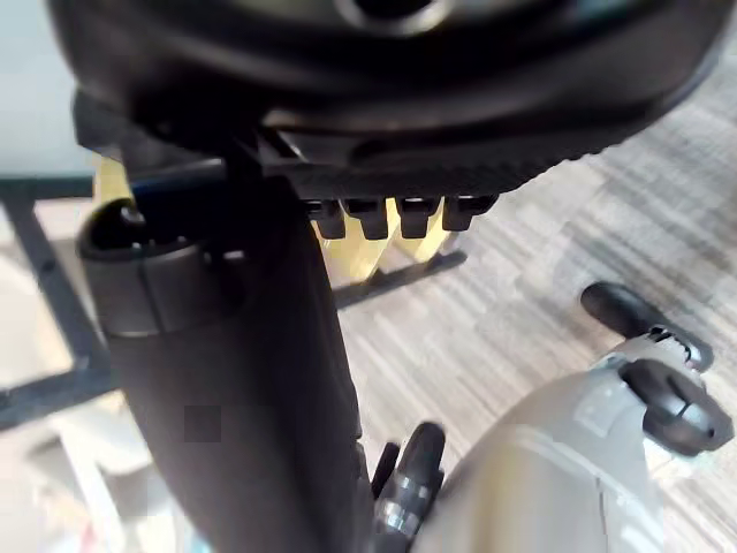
What's the difference between how far the spot at pixel (363, 483) is and how far the spot at pixel (297, 449) is from the camera (cm)? Return JSON.
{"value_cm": 3.1}
Depth reading at the spot at pixel (704, 300) (cm)? Return JSON.
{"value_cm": 47.8}
Based on this photo, what's the distance between the spot at pixel (451, 247) and the spot at pixel (272, 510) (cm)? Return JSON.
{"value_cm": 61.5}
The spot at pixel (363, 483) is how far from the spot at pixel (704, 300) (cm)? Return JSON.
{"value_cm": 59.8}
Any idea how far the spot at pixel (483, 371) is from the spot at pixel (297, 449) (cm)? Return JSON.
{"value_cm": 69.4}
What's the camera depth reading for the spot at pixel (656, 181) (cm)? Return JSON.
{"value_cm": 48.2}
